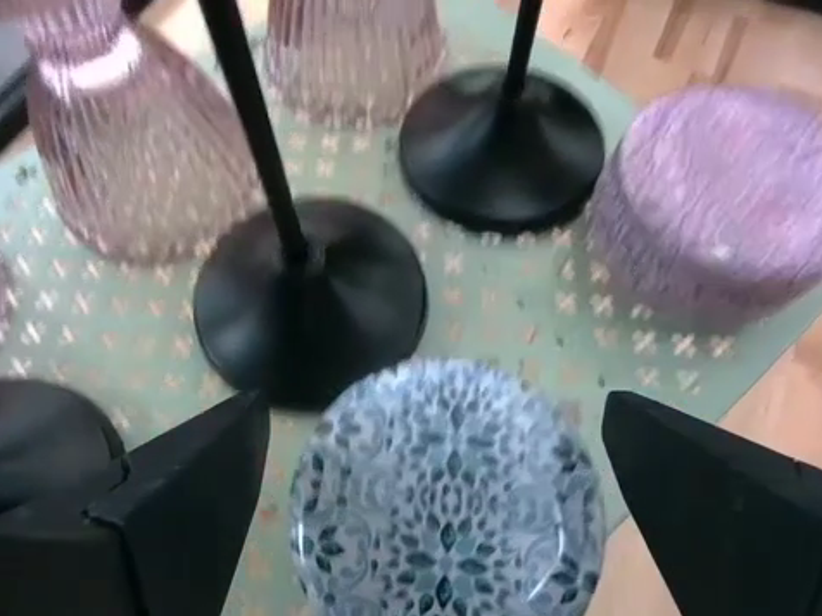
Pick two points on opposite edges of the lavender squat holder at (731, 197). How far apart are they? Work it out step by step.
Physical size: about 6.4 cm
Edges: (672, 94), (778, 307)
Size in the image = sqrt((778 - 672)^2 + (307 - 94)^2) = 238 px
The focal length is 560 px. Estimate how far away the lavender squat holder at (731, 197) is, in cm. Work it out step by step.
Depth = focal length * physical size / size in the image = 560 * 6.4 / 238 = 15.1 cm
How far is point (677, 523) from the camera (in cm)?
8.4
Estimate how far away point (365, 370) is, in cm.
15.5
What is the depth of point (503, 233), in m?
0.178
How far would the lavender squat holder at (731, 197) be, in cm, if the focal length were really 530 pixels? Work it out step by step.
Depth = focal length * physical size / size in the image = 530 * 6.4 / 238 = 14.3 cm
